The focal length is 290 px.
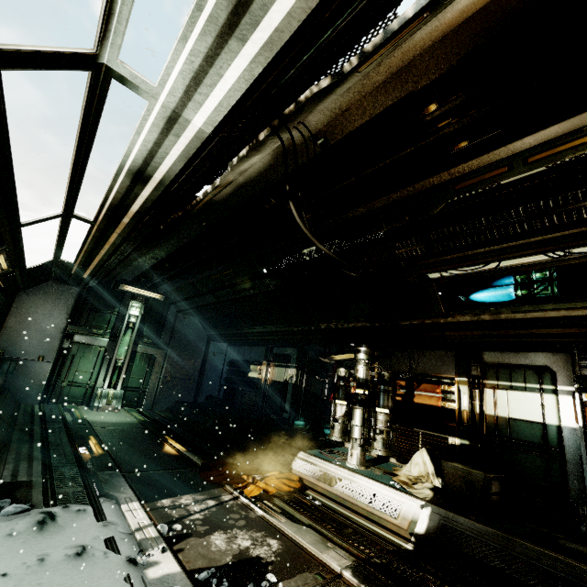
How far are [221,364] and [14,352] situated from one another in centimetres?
735

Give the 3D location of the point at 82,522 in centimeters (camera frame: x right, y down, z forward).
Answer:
(-243, 263, 338)

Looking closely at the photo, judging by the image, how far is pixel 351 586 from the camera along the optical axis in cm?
302

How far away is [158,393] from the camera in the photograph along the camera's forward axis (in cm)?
1205

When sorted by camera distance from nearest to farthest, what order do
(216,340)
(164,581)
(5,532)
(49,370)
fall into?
1. (164,581)
2. (5,532)
3. (49,370)
4. (216,340)

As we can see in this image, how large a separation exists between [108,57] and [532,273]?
639 cm

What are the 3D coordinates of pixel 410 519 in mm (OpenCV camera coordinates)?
(1743, 3370, 4375)

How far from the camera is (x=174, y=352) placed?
12.7 m

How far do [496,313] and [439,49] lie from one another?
4.08 metres

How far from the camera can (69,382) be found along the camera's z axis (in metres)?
10.3

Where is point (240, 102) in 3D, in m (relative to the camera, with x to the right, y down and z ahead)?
(-0.44, -1.60, 2.46)

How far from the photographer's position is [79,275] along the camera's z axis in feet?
29.5

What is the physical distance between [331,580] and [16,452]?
577 cm

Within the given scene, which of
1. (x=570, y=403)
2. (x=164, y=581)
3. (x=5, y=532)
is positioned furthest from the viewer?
(x=570, y=403)

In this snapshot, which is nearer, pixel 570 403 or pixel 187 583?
pixel 187 583

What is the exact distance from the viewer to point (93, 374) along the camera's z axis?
1073cm

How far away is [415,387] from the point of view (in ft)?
23.0

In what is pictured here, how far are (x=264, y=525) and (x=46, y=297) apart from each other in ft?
34.8

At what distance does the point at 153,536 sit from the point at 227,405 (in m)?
8.52

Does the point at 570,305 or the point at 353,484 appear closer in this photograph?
the point at 570,305

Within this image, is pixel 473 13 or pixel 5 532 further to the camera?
pixel 5 532

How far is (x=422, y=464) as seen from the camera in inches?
222

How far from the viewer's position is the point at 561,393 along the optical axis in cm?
504
